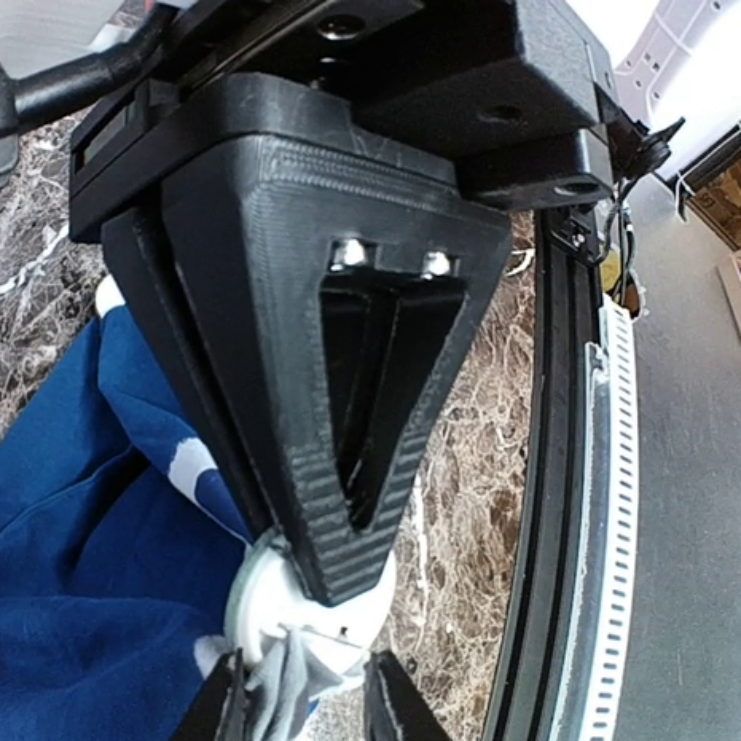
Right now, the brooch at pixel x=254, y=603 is 2 cm from the gripper tips.
